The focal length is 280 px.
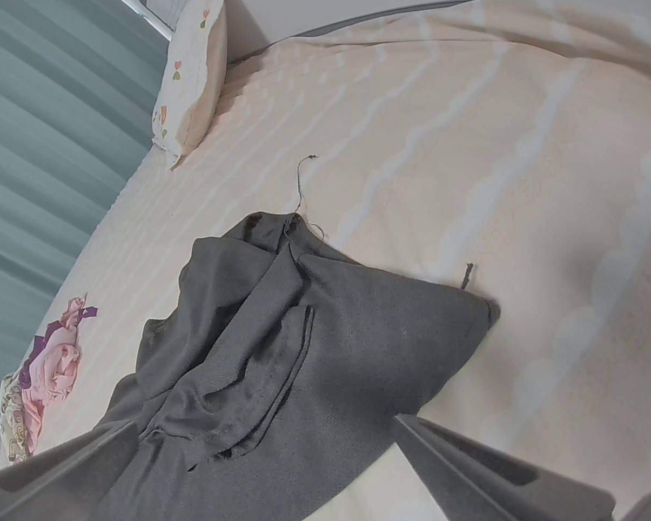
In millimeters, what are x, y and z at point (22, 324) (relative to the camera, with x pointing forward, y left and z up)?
(1112, 1948, -389)

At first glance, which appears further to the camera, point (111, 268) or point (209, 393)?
point (111, 268)

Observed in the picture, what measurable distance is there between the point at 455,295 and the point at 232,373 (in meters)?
0.135

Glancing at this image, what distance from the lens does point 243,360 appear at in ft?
0.539

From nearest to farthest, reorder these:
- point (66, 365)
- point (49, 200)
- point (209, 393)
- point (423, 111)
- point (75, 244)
point (209, 393) < point (423, 111) < point (66, 365) < point (49, 200) < point (75, 244)

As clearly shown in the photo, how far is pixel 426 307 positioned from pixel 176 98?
64.7 centimetres

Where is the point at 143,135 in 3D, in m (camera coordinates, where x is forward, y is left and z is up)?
(1.234, 0.940, 0.706)

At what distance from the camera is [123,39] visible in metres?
0.943

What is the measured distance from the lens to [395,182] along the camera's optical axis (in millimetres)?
201

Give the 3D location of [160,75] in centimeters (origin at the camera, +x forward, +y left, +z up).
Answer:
(115.3, 79.9, 100.0)

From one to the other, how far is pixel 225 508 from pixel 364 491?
0.085 meters

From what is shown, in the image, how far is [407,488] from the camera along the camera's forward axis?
0.101m

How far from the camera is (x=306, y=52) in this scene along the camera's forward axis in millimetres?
447

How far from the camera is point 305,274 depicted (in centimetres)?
18.3

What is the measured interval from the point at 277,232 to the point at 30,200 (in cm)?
170.2

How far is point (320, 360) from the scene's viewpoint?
0.456ft

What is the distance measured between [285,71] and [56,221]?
60.81 inches

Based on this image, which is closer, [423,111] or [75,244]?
[423,111]

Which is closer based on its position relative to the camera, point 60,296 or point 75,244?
point 60,296

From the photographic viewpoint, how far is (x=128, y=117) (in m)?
1.141

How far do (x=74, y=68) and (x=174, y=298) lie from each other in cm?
152.0

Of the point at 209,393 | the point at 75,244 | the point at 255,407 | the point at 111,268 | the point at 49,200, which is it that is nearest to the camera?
the point at 255,407

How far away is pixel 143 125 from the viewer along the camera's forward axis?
3.973 feet
